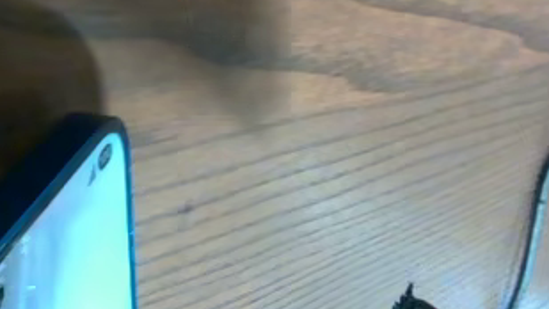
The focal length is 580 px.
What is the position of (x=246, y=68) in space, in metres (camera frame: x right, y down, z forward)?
(-0.006, -0.017, 0.113)

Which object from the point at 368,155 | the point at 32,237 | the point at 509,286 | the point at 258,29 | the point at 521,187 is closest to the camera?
the point at 32,237

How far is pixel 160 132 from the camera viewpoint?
104 millimetres

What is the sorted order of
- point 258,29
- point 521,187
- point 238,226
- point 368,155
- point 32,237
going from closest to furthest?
1. point 32,237
2. point 258,29
3. point 238,226
4. point 368,155
5. point 521,187

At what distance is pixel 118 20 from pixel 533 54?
16.4 cm

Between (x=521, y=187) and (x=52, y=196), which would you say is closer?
(x=52, y=196)

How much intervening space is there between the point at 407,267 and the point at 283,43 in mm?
118

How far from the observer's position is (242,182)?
127mm

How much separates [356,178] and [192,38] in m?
0.075

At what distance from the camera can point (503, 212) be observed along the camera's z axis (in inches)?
9.95

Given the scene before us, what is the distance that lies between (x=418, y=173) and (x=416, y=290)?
0.194ft

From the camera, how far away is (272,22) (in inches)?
4.45

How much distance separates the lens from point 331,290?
0.177 metres

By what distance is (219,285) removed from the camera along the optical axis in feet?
0.448

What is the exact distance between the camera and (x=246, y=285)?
14.4cm

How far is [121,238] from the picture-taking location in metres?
0.090

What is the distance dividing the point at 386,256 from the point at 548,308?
0.760 feet

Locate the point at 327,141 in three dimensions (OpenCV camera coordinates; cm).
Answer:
(1.2, -0.3, 14.3)

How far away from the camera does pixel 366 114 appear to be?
151 mm

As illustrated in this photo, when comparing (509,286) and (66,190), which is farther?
(509,286)

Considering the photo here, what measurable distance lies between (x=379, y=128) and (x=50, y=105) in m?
0.095

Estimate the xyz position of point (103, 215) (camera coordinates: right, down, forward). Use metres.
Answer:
(-0.025, 0.009, 0.083)
